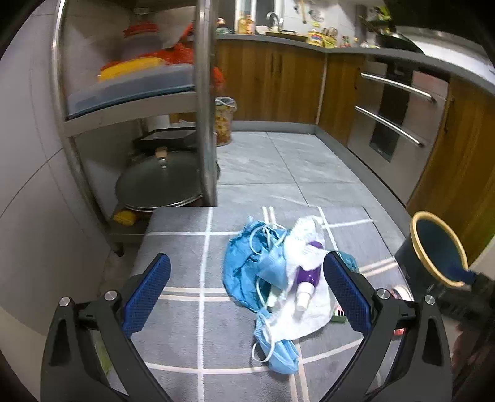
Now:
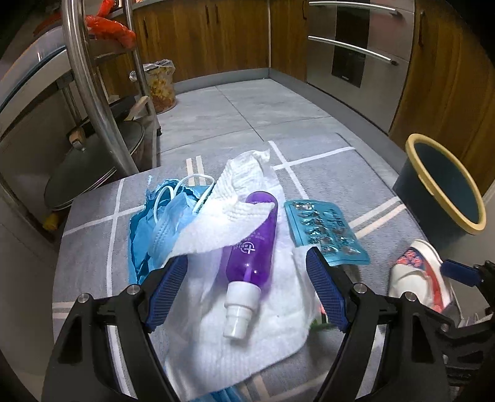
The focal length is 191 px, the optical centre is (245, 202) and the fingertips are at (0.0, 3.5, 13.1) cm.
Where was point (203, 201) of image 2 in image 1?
[282, 241]
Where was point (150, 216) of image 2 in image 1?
[246, 241]
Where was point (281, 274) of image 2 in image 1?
[320, 287]
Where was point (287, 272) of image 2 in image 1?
[323, 286]
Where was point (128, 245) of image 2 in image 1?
[224, 256]
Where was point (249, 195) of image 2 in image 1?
[309, 242]
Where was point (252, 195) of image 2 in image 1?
[310, 242]
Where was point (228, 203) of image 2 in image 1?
[301, 244]
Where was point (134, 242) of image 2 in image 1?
[232, 255]
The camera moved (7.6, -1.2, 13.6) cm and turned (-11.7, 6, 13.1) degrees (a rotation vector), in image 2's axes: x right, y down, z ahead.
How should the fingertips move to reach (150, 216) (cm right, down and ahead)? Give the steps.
In image 1: (246, 241)
Lens distortion: too large to triangulate
Depth ≈ 18.4 cm
Right of the camera ≈ -10.0 cm
Down from the camera ≈ 1.4 cm
From the fingertips = (right, down, depth) - fingertips = (-10.0, 1.4, 18.4) - (0.0, 3.5, 13.1) = (-10.0, -2.1, 5.3) cm
If I closed now, would that point be between the fingertips? no
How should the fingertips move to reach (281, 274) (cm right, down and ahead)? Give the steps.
In image 1: (320, 287)
Lens distortion: too large to triangulate
Depth ≈ 14.7 cm
Right of the camera ≈ 3.0 cm
Down from the camera ≈ 5.9 cm
From the fingertips = (right, down, depth) - fingertips = (3.0, 5.9, 14.7) - (0.0, 3.5, 13.1) = (3.0, 2.4, 1.6) cm
If I closed now, would that point be between the fingertips? no
